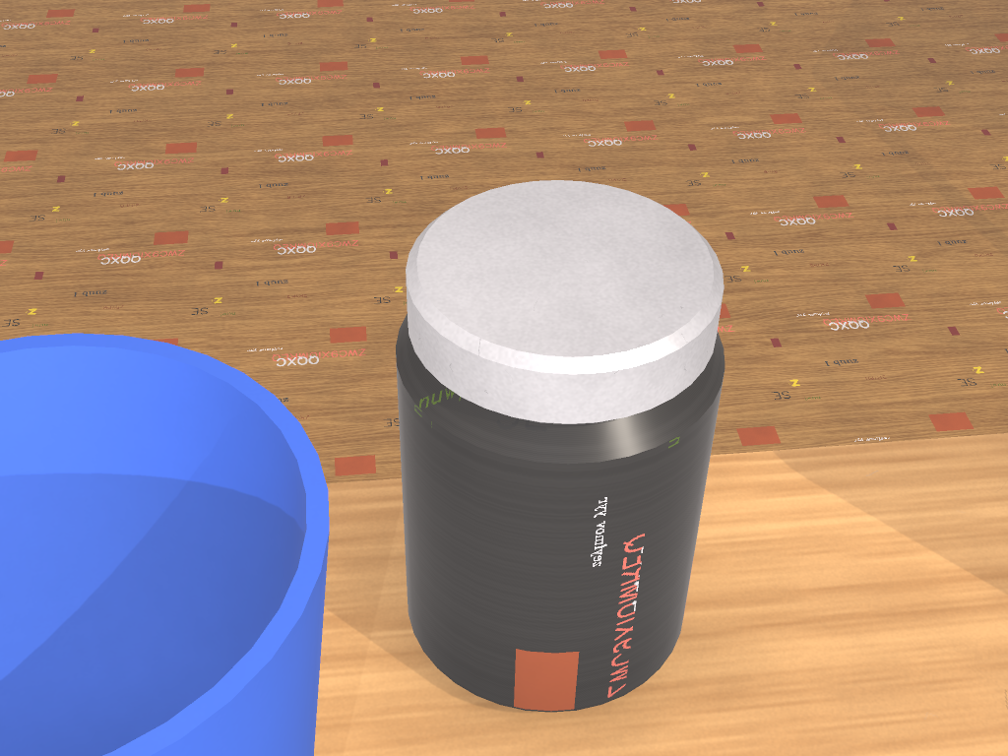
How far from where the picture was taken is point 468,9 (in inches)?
88.15

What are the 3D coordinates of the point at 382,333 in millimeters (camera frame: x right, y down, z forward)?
(-145, -53, 1593)

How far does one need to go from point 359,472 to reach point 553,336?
121.2 cm

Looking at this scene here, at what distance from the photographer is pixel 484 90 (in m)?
2.035

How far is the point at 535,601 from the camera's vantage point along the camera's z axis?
0.826 feet

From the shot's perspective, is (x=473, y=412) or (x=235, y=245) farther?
(x=235, y=245)

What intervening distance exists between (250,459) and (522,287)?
0.058 metres

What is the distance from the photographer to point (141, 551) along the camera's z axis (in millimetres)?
226

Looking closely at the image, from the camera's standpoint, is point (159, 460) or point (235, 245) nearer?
point (159, 460)

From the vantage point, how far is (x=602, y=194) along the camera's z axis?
0.832ft

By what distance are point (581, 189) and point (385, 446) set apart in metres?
1.206

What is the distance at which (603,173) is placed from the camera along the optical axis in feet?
6.117

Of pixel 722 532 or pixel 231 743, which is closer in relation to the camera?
pixel 231 743

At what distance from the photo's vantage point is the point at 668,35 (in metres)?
2.179

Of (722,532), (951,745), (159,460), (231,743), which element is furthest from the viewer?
(722,532)

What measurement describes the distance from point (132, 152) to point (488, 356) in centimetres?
177.4

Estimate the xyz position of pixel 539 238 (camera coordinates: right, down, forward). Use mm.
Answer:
(7, -25, 242)

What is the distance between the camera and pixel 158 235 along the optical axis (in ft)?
5.691

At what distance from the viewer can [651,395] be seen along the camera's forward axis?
225 mm

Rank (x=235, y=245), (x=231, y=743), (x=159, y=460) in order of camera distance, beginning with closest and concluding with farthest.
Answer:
(x=231, y=743), (x=159, y=460), (x=235, y=245)

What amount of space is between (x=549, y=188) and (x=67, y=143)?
1.787 meters

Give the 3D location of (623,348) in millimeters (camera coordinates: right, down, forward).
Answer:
(20, -5, 219)

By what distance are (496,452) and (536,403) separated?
0.013 metres
